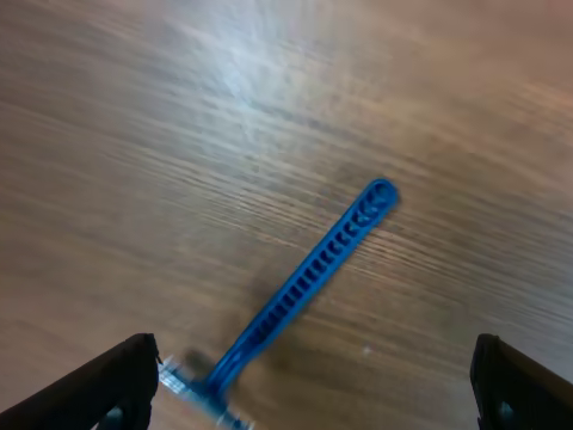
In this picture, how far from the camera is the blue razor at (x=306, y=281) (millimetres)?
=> 144 mm
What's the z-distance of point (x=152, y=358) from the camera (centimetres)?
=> 9.6 cm
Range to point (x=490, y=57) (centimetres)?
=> 12.5 cm
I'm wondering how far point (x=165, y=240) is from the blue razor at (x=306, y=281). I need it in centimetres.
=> 5.8 cm
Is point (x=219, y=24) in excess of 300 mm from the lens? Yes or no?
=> no
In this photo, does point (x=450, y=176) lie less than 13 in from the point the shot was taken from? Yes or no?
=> yes
